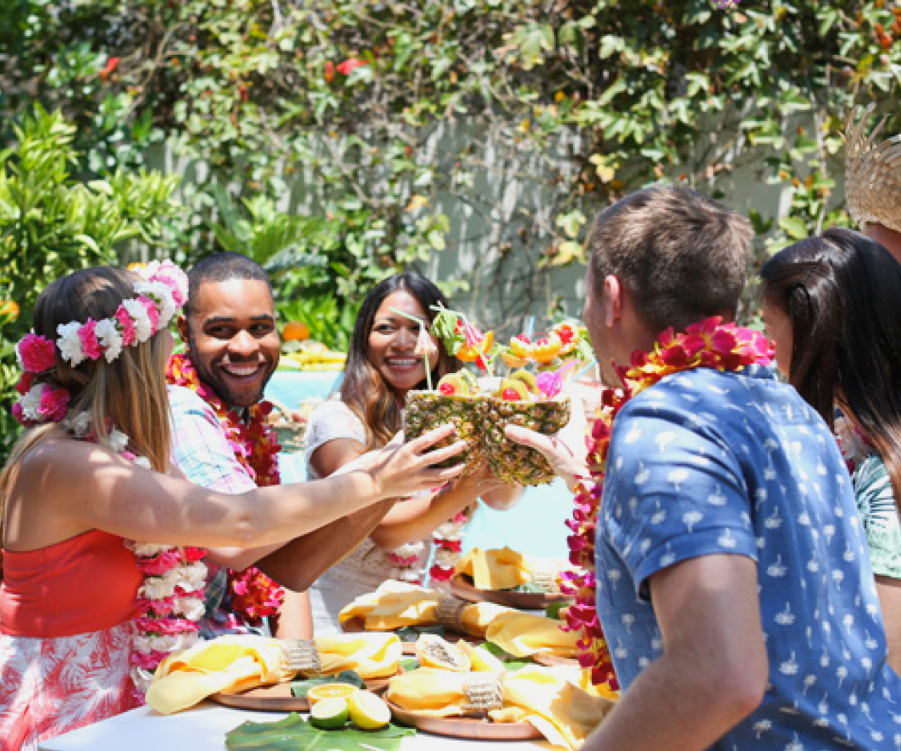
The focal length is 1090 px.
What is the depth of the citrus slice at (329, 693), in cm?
205.3
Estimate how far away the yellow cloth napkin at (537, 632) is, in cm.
241.4
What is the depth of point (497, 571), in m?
2.959
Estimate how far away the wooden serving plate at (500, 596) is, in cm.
283.8
